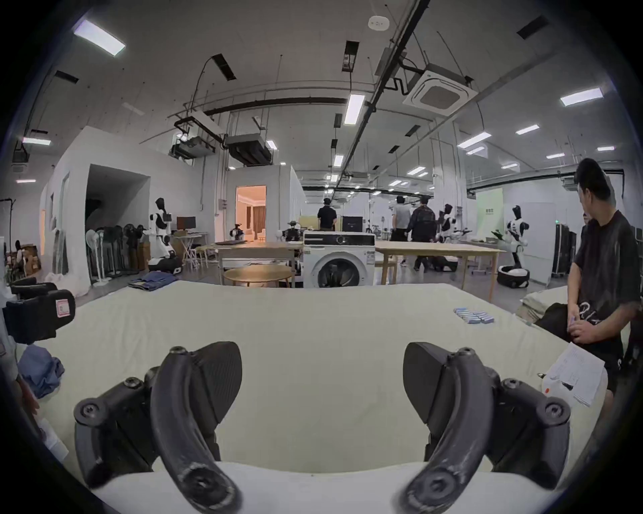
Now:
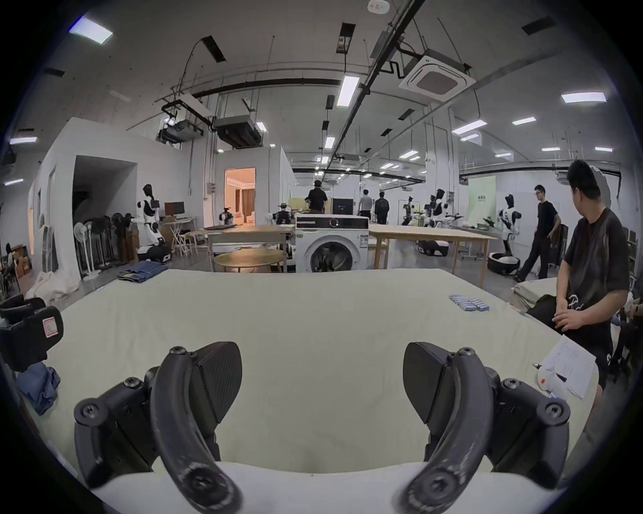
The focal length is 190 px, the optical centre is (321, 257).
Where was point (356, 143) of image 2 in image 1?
[364, 160]
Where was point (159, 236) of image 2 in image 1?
[171, 249]
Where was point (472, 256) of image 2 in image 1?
[482, 271]
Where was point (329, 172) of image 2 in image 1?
[338, 190]
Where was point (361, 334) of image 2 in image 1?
[363, 345]
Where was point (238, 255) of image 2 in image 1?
[248, 270]
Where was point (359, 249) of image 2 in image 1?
[365, 265]
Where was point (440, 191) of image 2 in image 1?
[448, 206]
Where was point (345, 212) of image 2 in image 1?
[354, 229]
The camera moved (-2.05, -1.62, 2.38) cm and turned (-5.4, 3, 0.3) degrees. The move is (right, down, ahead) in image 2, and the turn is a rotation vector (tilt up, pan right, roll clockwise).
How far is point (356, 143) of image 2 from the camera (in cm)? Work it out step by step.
In image 1: (364, 160)
Lens distortion: too large to triangulate
Depth by eye ≈ 803.2 cm
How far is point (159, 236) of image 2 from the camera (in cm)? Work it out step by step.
In image 1: (171, 249)
Lens distortion: too large to triangulate
Depth by eye ≈ 278.3 cm
